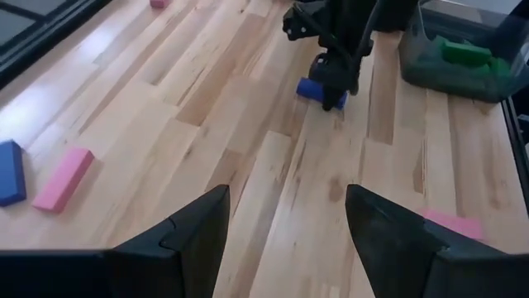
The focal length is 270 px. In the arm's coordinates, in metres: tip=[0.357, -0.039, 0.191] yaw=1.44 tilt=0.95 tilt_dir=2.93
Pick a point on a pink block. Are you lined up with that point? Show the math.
Pink block: pixel (52, 199)
Going straight down, the gripper lands at: (256, 279)
Offset right in the image: about -0.219 m
Offset up in the image: about 0.071 m
Image right, in the arm's axes = (cos(yaw), sin(yaw)) = (cos(1.44), sin(1.44)) = (0.130, 0.991)
Image up, in the arm's axes = (-sin(yaw), cos(yaw)) = (-0.991, 0.130)
Move = offset right * image right + offset up * image up = -0.219 * (0.130, 0.991) + 0.071 * (-0.991, 0.130) = (-0.099, -0.208) m
New position = tip + move = (0.357, -0.039) + (-0.099, -0.208) = (0.258, -0.247) m
Distance to move = sqrt((-0.099)^2 + (-0.208)^2) = 0.230 m
Lined up (within 0.02 m)? 0.230 >= 0.02, so no
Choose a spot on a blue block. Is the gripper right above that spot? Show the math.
Blue block: pixel (309, 89)
Going straight down, the gripper lands at: (256, 279)
Offset right in the image: about 0.075 m
Offset up in the image: about 0.262 m
Image right, in the arm's axes = (cos(yaw), sin(yaw)) = (cos(1.44), sin(1.44)) = (0.130, 0.991)
Image up, in the arm's axes = (-sin(yaw), cos(yaw)) = (-0.991, 0.130)
Move = offset right * image right + offset up * image up = 0.075 * (0.130, 0.991) + 0.262 * (-0.991, 0.130) = (-0.250, 0.108) m
New position = tip + move = (0.357, -0.039) + (-0.250, 0.108) = (0.107, 0.069) m
Distance to move = sqrt((-0.250)^2 + 0.108^2) = 0.272 m
Lined up (within 0.02 m)? 0.272 >= 0.02, so no
